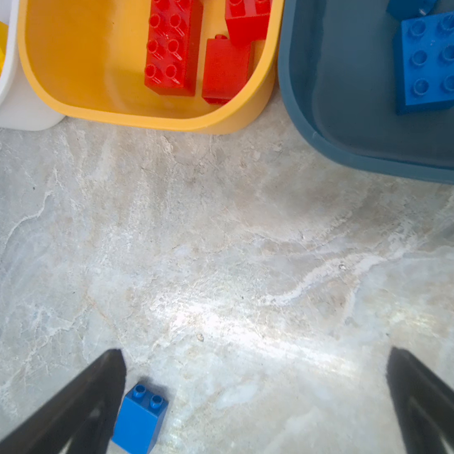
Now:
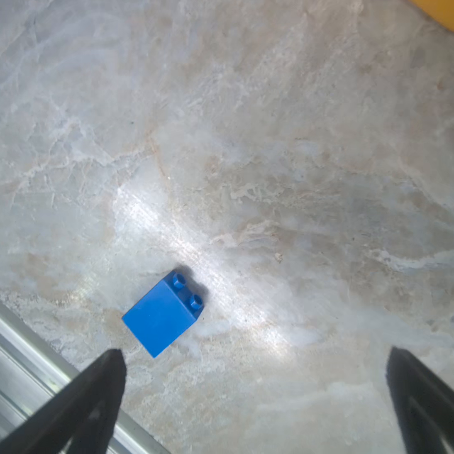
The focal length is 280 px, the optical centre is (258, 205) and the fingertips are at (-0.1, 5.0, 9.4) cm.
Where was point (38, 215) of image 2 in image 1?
[43, 385]
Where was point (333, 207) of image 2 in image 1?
[218, 282]
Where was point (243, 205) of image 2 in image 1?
[161, 311]
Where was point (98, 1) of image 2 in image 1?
[30, 229]
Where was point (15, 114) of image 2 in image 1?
[9, 323]
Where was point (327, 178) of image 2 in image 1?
[204, 264]
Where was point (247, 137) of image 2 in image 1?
[143, 263]
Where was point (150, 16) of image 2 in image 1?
[59, 221]
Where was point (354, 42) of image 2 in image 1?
[177, 169]
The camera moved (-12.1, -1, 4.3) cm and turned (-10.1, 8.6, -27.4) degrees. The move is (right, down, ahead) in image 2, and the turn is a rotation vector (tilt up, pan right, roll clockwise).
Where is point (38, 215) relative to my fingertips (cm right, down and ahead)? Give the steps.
Match in image 1: (43, 385)
Lens distortion: small
Without the rotation = (43, 385) rotated by (10.1, -8.6, 27.4) degrees = (-71, 210)
Disparity in x = -71 − 38 = -109 px
Pixels from centre = -71 − 258 = -329 px
Depth = (focal length × move right − pixels from centre × move ahead) ÷ disparity = (280 × (-12.1) − (-329) × 4.3) ÷ (-109) = (-3388 − (-1414.7)) ÷ (-109) = -1973.3 ÷ (-109) = 18.1 cm
Right of the camera = (x − centre x) × depth ÷ focal length = (38 − 258) × 18.1 ÷ 280 = -14.2 cm
Down from the camera = (y − centre y) × depth ÷ focal length = (215 − 205) × 18.1 ÷ 280 = 0.6 cm
Offset = (right, down, depth) − fingertips = (-14.2, 0.6, 18.1) − (-0.1, 5.0, 9.4) = (-14.1, -4.4, 8.7) cm
If I closed now, would that point be between the fingertips? no
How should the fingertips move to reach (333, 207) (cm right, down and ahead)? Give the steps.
Match in image 1: (218, 282)
Lens distortion: small
Without the rotation = (218, 282) rotated by (10.1, -8.6, 27.4) degrees = (157, 198)
Disparity in x = 157 − 333 = -176 px
Pixels from centre = 157 − 258 = -101 px
Depth = (focal length × move right − pixels from centre × move ahead) ÷ disparity = (280 × (-12.1) − (-101) × 4.3) ÷ (-176) = (-3388 − (-434.3)) ÷ (-176) = -2953.7 ÷ (-176) = 16.8 cm
Right of the camera = (x − centre x) × depth ÷ focal length = (333 − 258) × 16.8 ÷ 280 = 4.5 cm
Down from the camera = (y − centre y) × depth ÷ focal length = (207 − 205) × 16.8 ÷ 280 = 0.1 cm
Offset = (right, down, depth) − fingertips = (4.5, 0.1, 16.8) − (-0.1, 5.0, 9.4) = (4.6, -4.9, 7.4) cm
If I closed now, would that point be between the fingertips? no
